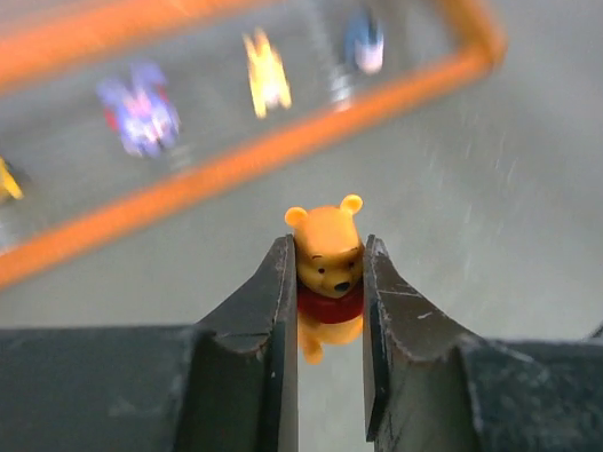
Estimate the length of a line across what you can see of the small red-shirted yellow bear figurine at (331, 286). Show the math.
Physical span ≈ 4.3 cm
Edges: (323, 207), (337, 343)
Span in the image = √((337 - 323)² + (343 - 207)²) = 137 px
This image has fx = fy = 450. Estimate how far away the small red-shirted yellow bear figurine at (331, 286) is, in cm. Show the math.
Depth = focal length · physical span / span in the image = 450 · 4.3 / 137 = 14.1 cm
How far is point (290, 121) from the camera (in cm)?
35.7
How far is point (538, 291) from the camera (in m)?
0.358
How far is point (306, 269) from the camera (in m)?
0.130
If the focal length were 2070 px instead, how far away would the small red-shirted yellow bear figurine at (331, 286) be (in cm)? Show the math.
Depth = focal length · physical span / span in the image = 2070 · 4.3 / 137 = 65.0 cm
